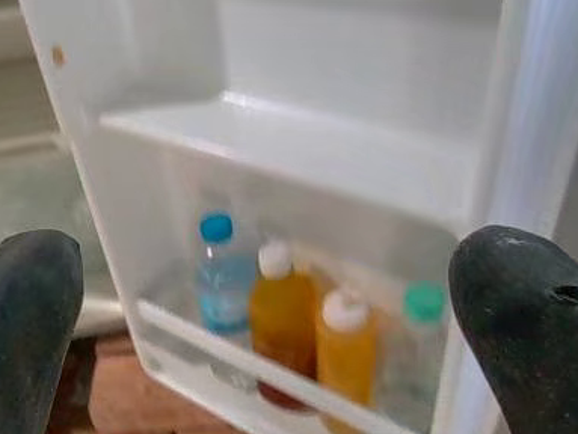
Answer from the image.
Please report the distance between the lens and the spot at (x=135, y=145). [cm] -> 53.7
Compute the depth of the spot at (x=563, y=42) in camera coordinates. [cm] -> 29.6
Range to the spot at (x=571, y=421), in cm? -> 7.4
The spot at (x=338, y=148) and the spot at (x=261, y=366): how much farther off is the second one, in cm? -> 14.3
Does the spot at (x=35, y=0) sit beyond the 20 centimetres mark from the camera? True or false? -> true
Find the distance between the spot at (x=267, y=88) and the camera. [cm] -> 45.9
